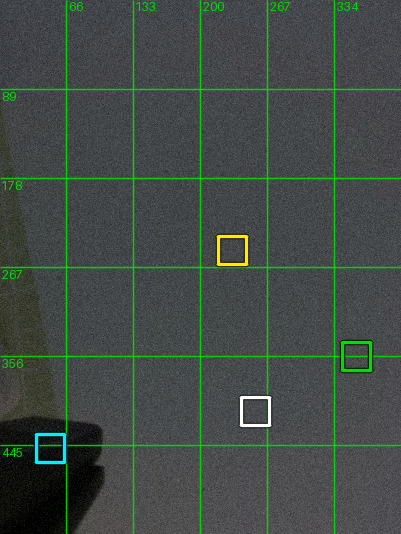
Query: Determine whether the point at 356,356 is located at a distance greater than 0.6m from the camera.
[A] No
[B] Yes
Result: A
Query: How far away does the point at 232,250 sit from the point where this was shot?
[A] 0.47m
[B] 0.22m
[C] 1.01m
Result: A
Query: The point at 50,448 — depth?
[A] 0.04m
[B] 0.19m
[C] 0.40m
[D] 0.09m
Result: D
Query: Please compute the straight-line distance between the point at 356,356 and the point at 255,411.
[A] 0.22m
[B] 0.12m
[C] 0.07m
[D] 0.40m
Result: B
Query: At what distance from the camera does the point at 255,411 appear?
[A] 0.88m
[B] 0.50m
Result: B
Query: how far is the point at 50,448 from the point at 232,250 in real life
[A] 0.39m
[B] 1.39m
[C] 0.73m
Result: A
